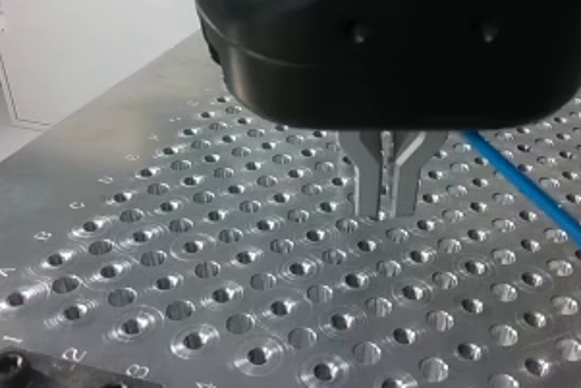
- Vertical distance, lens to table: 138mm
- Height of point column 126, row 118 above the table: 0mm
